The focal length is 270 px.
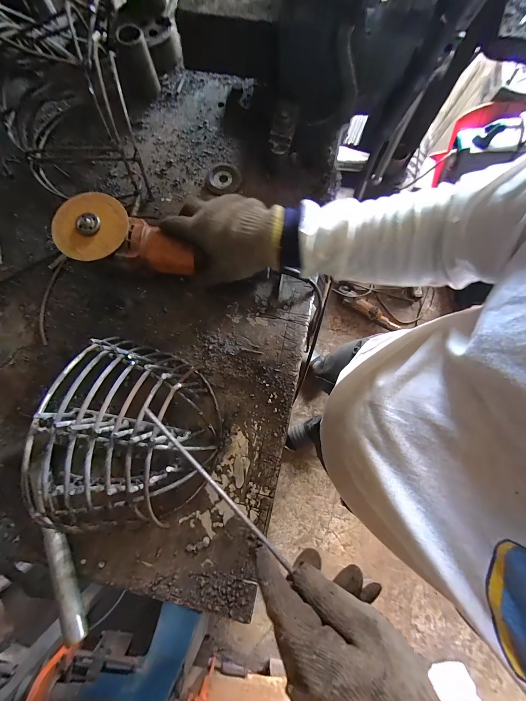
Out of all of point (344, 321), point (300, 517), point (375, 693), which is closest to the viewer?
point (375, 693)

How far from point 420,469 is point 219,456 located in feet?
0.81

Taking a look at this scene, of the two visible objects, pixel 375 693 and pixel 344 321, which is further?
pixel 344 321

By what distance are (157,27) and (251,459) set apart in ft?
2.40

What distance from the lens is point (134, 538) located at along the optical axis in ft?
1.16

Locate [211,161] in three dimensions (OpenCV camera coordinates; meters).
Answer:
(-0.090, -0.329, 0.472)

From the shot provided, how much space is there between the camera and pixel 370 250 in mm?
304

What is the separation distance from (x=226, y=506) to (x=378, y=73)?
0.63 metres

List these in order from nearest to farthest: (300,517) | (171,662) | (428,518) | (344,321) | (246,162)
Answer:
(428,518) < (246,162) < (171,662) < (300,517) < (344,321)

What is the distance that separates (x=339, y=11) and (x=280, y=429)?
0.51 metres

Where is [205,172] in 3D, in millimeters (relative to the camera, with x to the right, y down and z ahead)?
(-99, -306, 466)

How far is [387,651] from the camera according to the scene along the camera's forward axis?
179 millimetres

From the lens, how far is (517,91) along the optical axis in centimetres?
102.3

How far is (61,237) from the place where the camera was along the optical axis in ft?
1.13

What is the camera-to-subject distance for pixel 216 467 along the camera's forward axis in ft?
1.23

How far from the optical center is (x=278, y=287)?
0.43m

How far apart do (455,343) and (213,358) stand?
0.980 feet

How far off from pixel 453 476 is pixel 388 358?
140mm

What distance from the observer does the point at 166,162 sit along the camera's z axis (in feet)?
1.55

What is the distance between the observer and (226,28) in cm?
36.6

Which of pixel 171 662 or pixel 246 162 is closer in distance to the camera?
pixel 246 162

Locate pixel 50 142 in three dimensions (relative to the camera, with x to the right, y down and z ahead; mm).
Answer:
(-372, -364, 475)

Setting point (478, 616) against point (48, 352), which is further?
point (48, 352)
